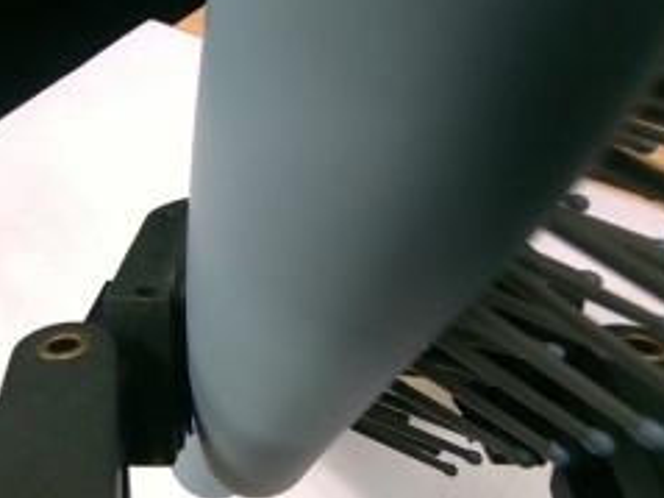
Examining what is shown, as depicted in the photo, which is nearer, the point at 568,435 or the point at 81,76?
the point at 568,435

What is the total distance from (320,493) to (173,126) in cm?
32.2

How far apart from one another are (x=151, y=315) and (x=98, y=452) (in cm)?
2.4

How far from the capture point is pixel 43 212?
17.48 inches

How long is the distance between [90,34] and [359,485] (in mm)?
1162

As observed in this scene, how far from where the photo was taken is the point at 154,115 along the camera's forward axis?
0.51 m

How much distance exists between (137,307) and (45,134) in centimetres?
49.9

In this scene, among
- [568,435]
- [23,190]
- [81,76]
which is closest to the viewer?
[568,435]

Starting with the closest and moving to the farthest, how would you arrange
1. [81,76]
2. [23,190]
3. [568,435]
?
[568,435] → [23,190] → [81,76]

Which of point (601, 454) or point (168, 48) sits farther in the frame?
point (168, 48)

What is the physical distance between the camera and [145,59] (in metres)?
0.57

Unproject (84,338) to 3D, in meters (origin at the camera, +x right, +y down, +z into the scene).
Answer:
(-0.031, 0.011, 0.073)

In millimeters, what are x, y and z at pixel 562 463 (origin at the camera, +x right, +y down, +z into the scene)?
(27, 25, 74)

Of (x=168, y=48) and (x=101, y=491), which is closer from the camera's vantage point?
(x=101, y=491)

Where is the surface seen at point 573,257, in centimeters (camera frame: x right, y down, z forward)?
(13.9, 0.4, 36.8)

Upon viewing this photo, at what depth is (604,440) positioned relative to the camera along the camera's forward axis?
68 millimetres

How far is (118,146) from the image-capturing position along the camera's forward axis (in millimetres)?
485

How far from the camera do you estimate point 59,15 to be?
3.614ft

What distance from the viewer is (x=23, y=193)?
0.46 metres

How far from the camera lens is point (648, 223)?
1.241 feet

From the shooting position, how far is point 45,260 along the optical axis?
0.41 meters

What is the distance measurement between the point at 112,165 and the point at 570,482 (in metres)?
0.46

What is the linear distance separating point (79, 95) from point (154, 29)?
11.8 centimetres
